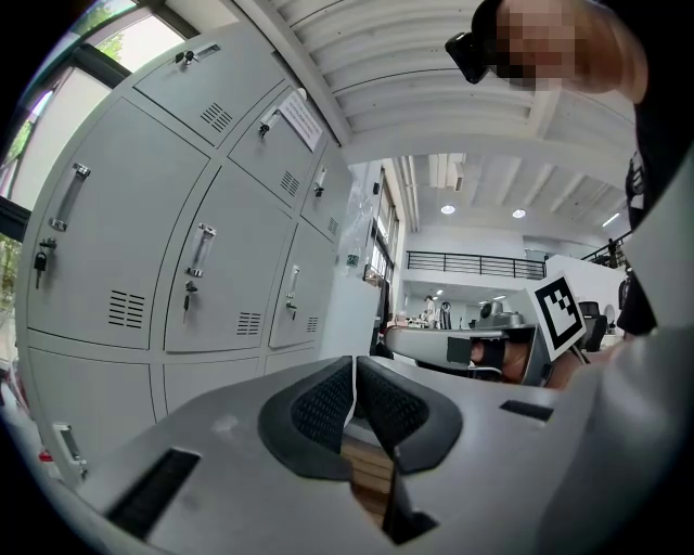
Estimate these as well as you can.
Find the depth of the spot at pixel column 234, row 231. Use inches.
Close to 13.3 inches.
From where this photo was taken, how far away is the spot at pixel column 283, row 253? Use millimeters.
Approximately 488 millimeters.
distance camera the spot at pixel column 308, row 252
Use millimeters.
Approximately 595 millimeters.
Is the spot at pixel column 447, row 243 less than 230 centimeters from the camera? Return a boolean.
False
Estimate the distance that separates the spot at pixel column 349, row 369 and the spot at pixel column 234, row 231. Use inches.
Roughly 15.8 inches in a straight line.
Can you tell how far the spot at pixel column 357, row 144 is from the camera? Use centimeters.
Estimated at 139.4 centimeters.
